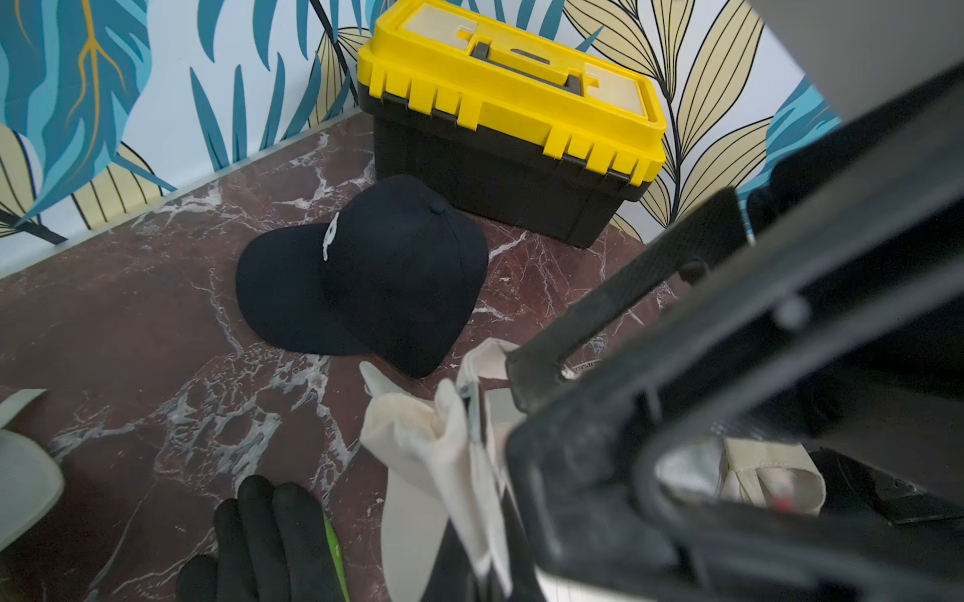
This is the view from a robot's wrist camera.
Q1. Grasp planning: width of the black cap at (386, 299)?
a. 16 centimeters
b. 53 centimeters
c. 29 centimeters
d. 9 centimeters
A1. a.

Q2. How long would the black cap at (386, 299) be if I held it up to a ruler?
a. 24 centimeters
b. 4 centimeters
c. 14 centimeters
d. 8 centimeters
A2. a.

